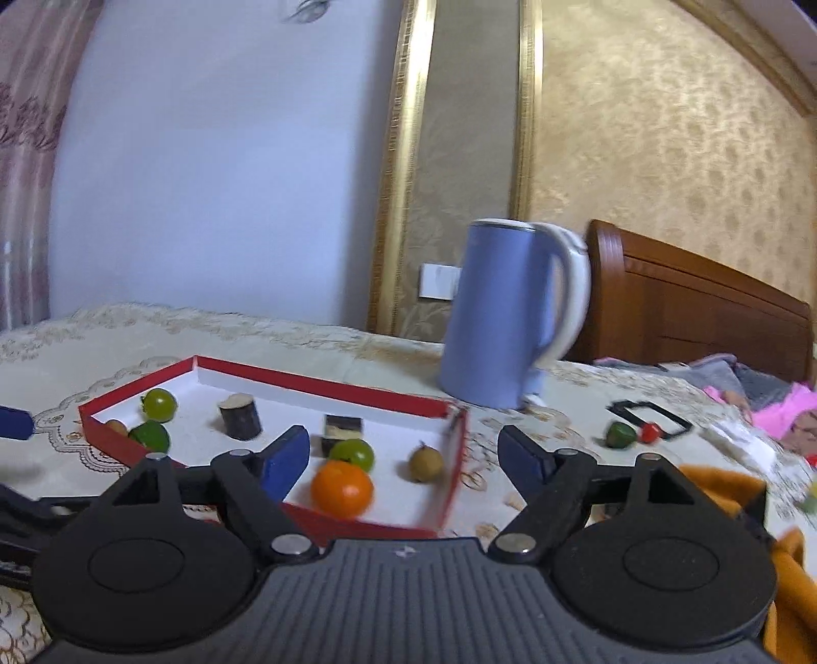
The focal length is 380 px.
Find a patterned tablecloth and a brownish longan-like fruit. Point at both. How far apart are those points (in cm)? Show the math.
Patterned tablecloth: pixel (256, 332), depth ≈ 65.2 cm
Brownish longan-like fruit: pixel (425, 464), depth ≈ 28.1 cm
Difference across the image ≈ 30.3 cm
Depth difference = 65.2 − 28.1 = 37.1 cm
Total distance = √(difference across the image² + depth difference²) = √(30.3² + 37.1²) = 47.9 cm
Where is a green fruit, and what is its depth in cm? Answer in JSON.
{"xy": [621, 435], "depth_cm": 35.4}
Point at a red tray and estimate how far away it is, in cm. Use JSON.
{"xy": [450, 491], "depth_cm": 24.3}
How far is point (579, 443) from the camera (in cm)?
37.3
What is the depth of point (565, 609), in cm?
4.1
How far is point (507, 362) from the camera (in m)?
0.444
